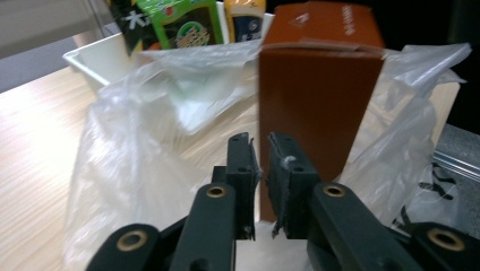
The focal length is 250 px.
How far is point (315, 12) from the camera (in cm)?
12.2
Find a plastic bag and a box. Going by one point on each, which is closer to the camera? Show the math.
Plastic bag: at (388, 165), depth ≈ 16.6 cm
Box: at (320, 62), depth ≈ 9.8 cm
Compare the depths: 9.8 < 16.6
Closer: box
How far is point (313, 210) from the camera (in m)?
0.071
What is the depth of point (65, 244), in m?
0.150
